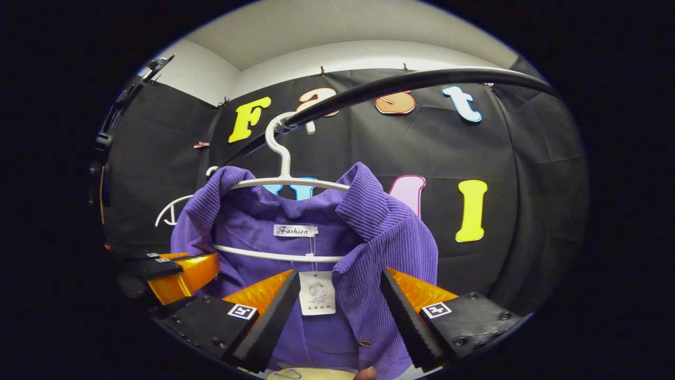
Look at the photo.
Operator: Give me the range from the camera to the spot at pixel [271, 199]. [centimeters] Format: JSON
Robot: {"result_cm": 20.2}
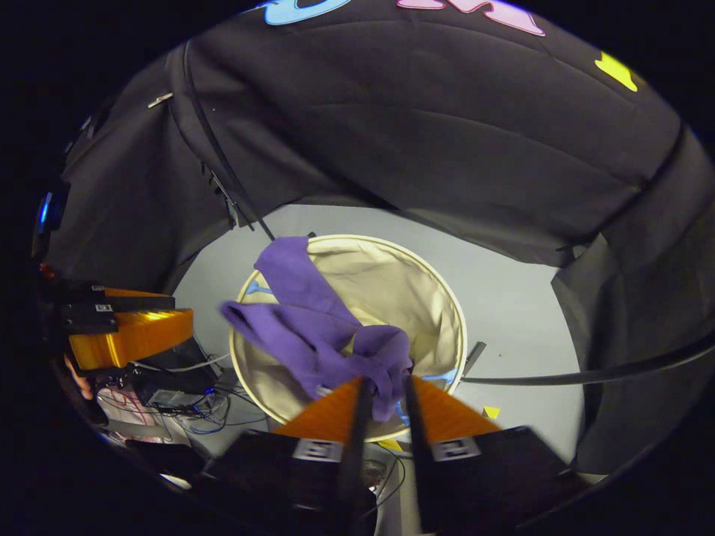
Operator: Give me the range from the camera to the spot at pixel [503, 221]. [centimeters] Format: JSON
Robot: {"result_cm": 78.7}
